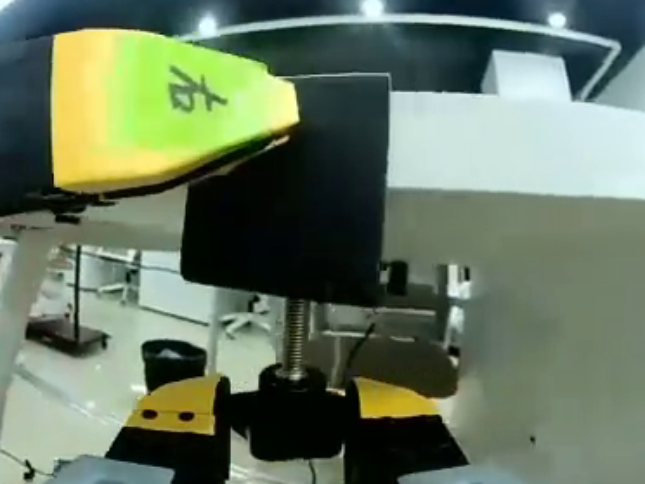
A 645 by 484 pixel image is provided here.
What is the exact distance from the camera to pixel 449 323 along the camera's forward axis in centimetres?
116.4

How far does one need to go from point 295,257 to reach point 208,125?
1.41 inches

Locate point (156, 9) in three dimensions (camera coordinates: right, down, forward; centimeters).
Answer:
(-155.3, -218.6, 269.2)

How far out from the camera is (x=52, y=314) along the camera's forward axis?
5.488 feet

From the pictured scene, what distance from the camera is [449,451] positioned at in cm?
6.9

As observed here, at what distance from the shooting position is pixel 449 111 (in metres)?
0.081

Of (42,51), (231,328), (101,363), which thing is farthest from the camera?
(231,328)

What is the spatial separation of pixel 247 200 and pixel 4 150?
5.7 centimetres

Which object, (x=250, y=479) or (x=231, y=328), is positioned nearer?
(x=250, y=479)

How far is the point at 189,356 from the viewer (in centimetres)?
121.0

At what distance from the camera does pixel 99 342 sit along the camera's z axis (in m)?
1.640

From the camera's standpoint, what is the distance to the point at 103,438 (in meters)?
0.913

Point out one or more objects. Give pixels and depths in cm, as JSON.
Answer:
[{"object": "white desk", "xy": [588, 158], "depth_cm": 7.2}, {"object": "black knob", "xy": [295, 415], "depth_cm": 9.9}, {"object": "dark bin", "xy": [172, 358], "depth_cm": 114.7}, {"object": "white leg", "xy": [7, 358], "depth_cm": 41.5}, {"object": "black clamp fixture", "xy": [304, 202], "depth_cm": 8.4}]

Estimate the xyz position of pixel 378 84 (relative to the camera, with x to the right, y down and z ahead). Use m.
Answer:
(0.014, -0.038, 0.082)

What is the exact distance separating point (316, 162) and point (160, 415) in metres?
0.075

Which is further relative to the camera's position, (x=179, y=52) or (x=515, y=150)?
(x=515, y=150)

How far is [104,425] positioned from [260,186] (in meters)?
1.329

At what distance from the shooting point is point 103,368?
1.409 m
